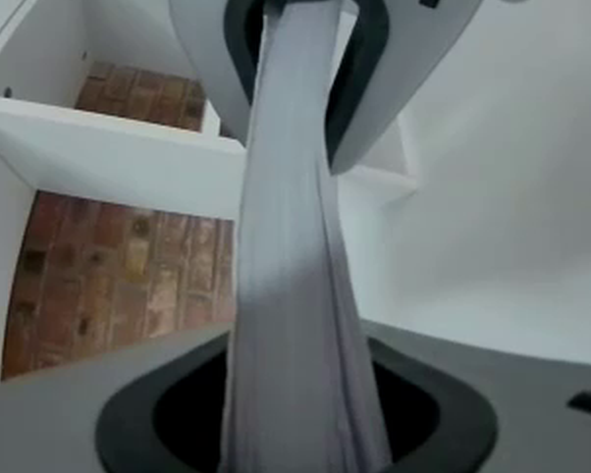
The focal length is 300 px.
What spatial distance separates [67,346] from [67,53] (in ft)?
1.639

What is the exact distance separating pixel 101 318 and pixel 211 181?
0.348m

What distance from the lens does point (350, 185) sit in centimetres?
36.5

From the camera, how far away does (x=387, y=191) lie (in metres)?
0.384

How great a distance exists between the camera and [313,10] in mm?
98

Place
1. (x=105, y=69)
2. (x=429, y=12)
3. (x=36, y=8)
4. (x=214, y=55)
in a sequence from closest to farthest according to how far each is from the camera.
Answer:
(x=429, y=12), (x=214, y=55), (x=36, y=8), (x=105, y=69)

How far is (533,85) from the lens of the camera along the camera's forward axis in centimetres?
24.9

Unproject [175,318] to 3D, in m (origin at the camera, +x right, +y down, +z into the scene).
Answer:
(-0.215, 0.155, 0.524)

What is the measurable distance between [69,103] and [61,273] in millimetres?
311

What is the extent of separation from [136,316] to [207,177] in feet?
1.070

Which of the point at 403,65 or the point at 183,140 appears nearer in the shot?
the point at 403,65

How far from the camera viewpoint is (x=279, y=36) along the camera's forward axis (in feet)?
0.326

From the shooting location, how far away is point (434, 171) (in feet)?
1.187

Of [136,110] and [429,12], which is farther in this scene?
[136,110]

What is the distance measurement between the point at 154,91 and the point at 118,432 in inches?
25.01

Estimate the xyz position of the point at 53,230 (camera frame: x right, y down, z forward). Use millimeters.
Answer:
(-446, 7, 464)

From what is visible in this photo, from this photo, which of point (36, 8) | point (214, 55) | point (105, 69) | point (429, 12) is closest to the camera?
point (429, 12)

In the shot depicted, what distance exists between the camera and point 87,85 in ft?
1.533

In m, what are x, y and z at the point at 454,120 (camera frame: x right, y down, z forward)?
(0.210, -0.144, 0.340)

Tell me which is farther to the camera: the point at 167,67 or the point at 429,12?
the point at 167,67

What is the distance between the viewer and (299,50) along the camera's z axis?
0.330 ft

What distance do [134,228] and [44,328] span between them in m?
0.246

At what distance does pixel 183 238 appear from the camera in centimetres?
56.1
